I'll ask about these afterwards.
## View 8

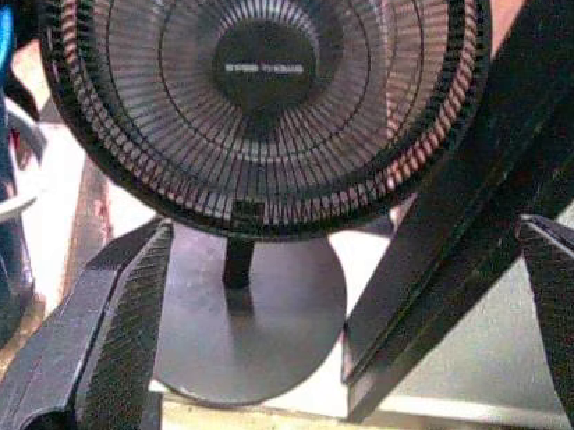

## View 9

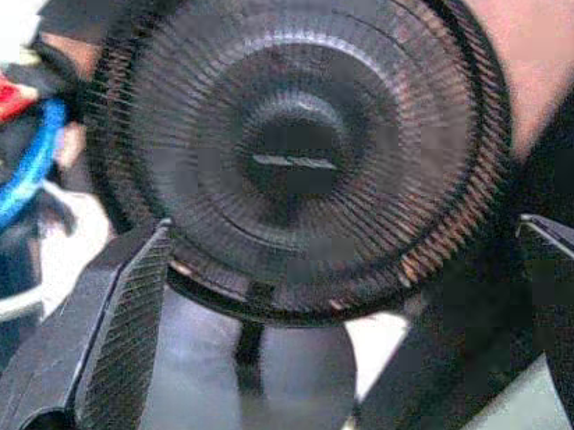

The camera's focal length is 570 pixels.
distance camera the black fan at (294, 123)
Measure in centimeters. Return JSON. {"estimate_cm": 44.5}
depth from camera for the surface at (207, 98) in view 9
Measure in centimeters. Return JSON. {"estimate_cm": 44.1}
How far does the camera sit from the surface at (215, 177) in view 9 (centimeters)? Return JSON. {"estimate_cm": 47.3}
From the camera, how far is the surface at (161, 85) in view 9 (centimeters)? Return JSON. {"estimate_cm": 43.7}
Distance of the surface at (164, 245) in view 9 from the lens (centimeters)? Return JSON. {"estimate_cm": 10.9}
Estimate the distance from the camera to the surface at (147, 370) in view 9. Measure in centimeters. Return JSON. {"estimate_cm": 9.7}
